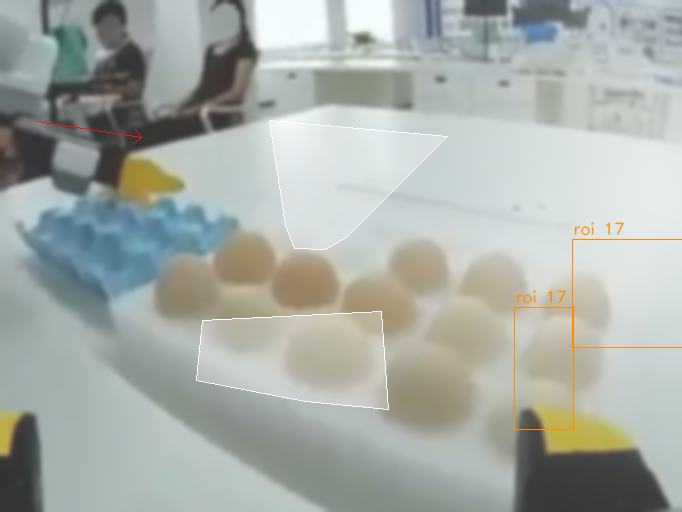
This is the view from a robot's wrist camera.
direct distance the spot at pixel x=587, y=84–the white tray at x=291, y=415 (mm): 2887
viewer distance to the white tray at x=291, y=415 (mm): 208
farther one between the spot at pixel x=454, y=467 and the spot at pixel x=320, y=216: spot at pixel x=320, y=216
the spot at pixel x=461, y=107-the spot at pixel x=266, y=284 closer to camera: spot at pixel x=266, y=284
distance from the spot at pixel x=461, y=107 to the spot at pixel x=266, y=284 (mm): 2703
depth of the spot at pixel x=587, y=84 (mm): 2441
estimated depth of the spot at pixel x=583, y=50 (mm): 2681
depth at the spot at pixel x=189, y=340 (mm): 251
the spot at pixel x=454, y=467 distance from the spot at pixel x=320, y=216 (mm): 377
